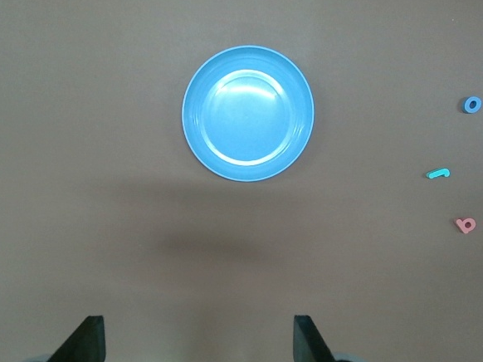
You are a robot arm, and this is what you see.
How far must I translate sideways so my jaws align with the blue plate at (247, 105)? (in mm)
right: 52 millimeters
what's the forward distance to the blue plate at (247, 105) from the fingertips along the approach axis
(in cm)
34.6 centimeters
